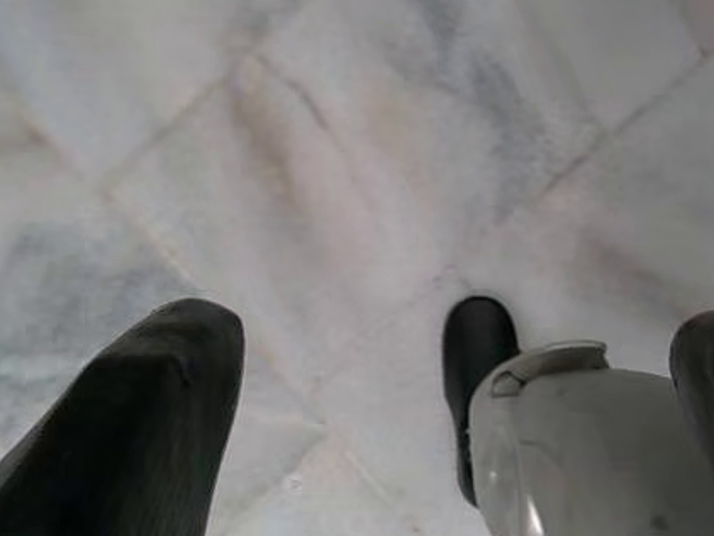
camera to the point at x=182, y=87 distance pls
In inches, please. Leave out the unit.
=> 26.0
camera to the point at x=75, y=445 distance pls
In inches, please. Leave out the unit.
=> 2.5
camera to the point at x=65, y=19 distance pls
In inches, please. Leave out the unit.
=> 26.5
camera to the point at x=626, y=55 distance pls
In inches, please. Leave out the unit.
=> 23.9
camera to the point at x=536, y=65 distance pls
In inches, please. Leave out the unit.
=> 24.3
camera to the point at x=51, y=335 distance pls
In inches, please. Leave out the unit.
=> 26.7
